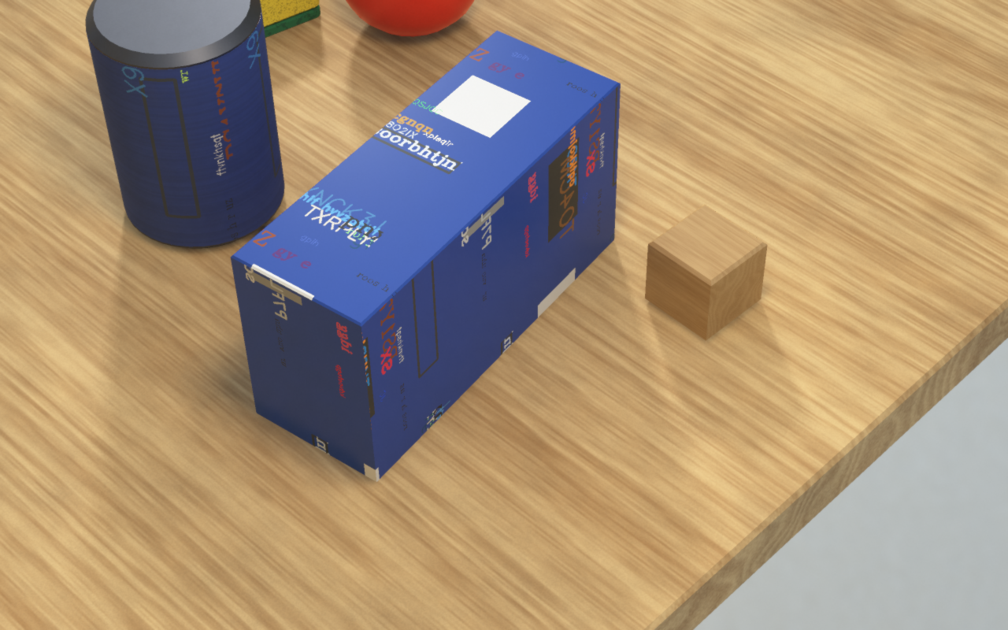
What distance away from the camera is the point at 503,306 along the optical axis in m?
0.77

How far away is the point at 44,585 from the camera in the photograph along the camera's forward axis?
707 millimetres

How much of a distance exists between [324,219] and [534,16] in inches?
11.02

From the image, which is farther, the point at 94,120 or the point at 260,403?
the point at 94,120

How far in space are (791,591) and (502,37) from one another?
97.7 centimetres

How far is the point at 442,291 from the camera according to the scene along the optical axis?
71.8 centimetres

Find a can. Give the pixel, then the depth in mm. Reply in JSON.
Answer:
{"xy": [189, 116], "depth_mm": 777}

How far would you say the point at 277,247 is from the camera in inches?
27.72

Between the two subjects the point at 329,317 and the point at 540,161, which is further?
the point at 540,161

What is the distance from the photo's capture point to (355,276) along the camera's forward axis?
69.3cm

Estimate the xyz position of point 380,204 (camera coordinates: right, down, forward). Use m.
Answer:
(-0.048, -0.043, 0.720)

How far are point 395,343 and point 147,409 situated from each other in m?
0.13

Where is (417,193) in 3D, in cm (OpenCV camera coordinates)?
(-3.4, -4.8, 72.5)

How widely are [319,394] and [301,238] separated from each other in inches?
2.47

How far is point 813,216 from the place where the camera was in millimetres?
846

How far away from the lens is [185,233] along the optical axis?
82.5 centimetres

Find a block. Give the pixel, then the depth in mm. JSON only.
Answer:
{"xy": [705, 272], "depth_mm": 771}

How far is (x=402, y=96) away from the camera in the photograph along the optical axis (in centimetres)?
91.1

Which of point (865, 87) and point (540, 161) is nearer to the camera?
point (540, 161)
